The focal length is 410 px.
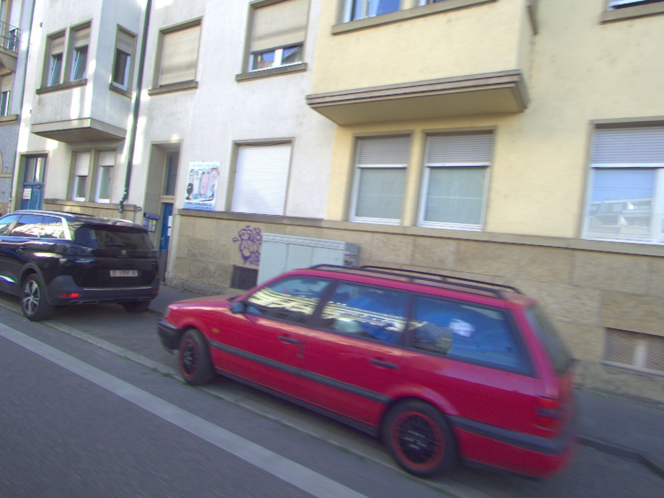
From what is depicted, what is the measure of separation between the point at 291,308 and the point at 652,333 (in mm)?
4836

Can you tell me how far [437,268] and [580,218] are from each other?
2262 millimetres

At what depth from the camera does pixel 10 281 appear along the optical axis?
22.4 feet

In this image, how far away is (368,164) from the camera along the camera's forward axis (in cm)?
812

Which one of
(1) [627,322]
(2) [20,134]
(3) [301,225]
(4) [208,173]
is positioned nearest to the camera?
(1) [627,322]

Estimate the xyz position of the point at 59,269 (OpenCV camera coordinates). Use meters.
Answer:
(-3.95, 0.29, 6.14)

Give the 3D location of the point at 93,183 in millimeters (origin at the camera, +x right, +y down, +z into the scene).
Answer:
(-7638, -2010, 13580)

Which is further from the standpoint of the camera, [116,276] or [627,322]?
[116,276]

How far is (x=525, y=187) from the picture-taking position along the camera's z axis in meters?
6.32

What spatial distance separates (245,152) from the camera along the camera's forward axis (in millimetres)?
10069

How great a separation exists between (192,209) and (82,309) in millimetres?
3771

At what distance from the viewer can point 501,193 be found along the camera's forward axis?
6.50 m

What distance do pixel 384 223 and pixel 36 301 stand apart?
19.0 feet

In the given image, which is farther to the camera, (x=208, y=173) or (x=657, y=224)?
(x=208, y=173)

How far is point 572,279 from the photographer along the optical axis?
5818 millimetres

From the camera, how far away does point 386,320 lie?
3.41 meters

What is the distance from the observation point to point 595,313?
18.4 feet

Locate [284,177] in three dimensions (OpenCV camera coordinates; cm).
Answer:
(-104, -153, 928)

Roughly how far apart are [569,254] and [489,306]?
12.0 ft

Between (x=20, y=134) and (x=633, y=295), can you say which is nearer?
(x=633, y=295)

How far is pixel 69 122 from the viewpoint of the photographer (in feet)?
40.6

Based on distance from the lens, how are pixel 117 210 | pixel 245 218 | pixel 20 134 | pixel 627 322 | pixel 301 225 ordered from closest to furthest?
pixel 627 322 < pixel 301 225 < pixel 245 218 < pixel 117 210 < pixel 20 134

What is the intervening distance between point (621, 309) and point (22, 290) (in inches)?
352
